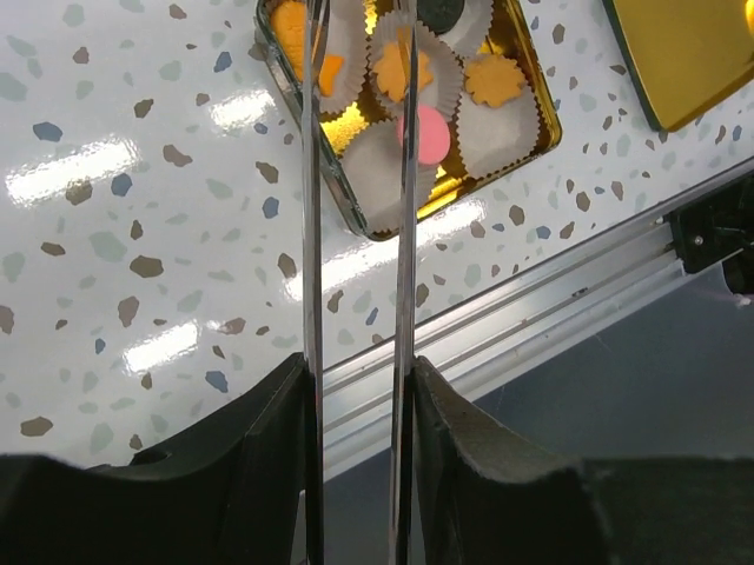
If the gripper had to move its fingertip point to the white paper cup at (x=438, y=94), what x, y, z displacement in inches along the camera axes (x right, y down, z forward) would that be?
=> (1.9, -6.6, 7.7)
